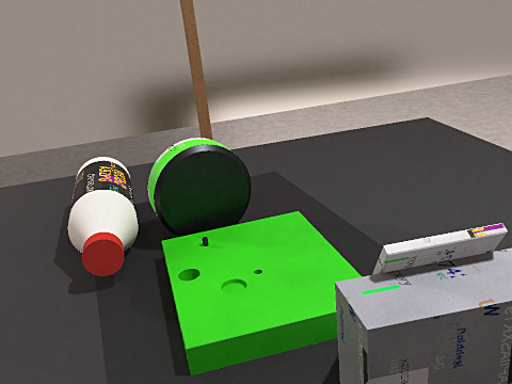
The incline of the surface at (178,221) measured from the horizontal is 90 deg.
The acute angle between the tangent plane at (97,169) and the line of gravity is 89 deg.
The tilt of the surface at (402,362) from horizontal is 90 deg.
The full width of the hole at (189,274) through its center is 0.016 metres.
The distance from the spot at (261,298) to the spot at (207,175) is 0.130 metres.
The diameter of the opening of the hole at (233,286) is 0.017 metres.
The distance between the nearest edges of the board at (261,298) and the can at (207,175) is 0.012 metres.
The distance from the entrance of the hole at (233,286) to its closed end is 0.003 metres.
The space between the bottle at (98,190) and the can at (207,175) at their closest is 0.015 metres.
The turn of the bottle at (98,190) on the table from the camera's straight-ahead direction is 15 deg.
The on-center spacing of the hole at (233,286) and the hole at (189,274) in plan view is 0.037 metres.
